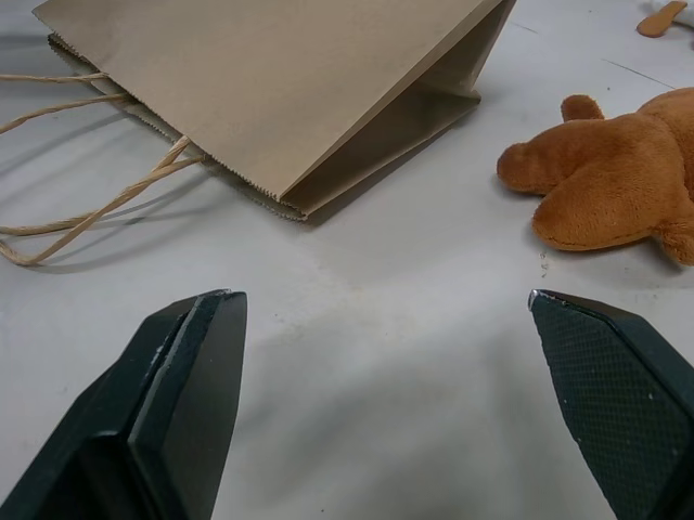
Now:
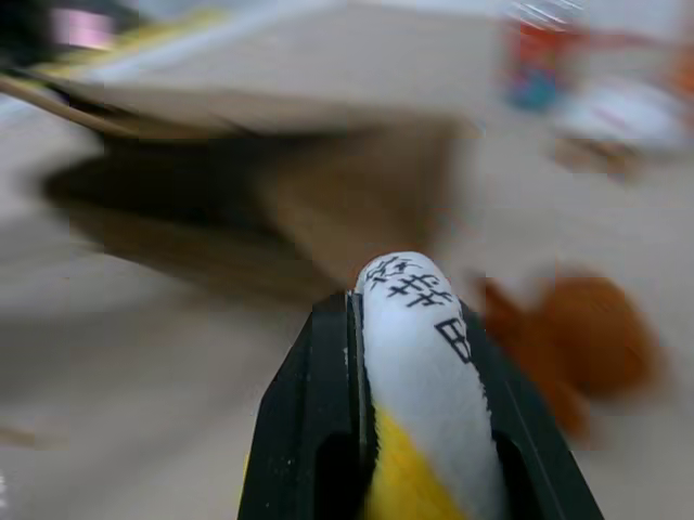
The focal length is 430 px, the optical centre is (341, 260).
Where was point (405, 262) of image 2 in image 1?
moved
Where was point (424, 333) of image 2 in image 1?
moved
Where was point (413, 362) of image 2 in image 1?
moved
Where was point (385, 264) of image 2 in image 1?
moved
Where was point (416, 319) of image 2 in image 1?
moved
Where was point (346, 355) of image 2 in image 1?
on the gripper
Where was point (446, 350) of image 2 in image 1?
moved
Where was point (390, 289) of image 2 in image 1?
moved
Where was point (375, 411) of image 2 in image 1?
moved
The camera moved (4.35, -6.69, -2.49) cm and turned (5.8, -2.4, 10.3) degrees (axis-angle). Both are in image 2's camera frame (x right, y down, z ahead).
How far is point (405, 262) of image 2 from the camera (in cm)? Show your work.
Match in image 1: it moved, so can't triangulate
Estimated depth ≈ 8.2 cm
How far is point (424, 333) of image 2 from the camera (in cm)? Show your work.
Match in image 1: it moved, so can't triangulate
Estimated depth ≈ 6.3 cm
